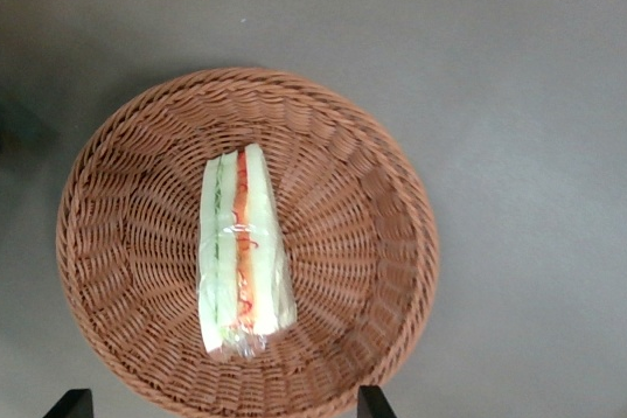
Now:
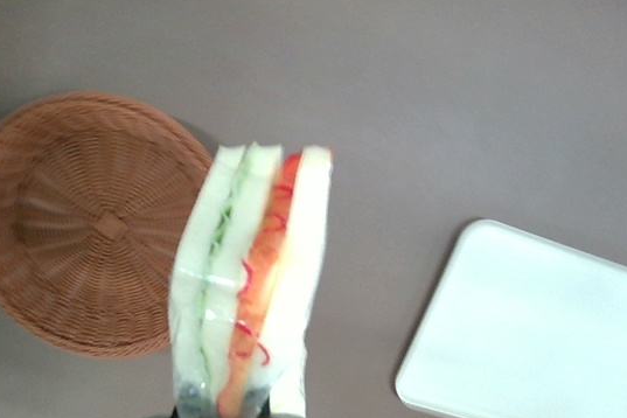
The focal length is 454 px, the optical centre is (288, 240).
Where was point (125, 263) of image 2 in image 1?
hidden
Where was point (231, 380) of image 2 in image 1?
moved
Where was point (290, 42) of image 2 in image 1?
[572, 71]
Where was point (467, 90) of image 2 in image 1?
out of view
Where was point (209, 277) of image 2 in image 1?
moved
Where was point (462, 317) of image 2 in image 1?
out of view
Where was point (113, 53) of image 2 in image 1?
[324, 25]
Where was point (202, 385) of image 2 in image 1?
moved
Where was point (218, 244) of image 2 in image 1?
moved
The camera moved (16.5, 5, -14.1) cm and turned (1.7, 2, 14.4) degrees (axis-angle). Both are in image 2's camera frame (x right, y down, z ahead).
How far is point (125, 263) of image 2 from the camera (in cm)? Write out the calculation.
Same point in image 1: hidden, so can't triangulate
Depth by eye ~ 53.4 cm
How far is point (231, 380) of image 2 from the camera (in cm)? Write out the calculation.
Same point in image 1: it moved, so can't triangulate
Depth by eye ~ 12.8 cm
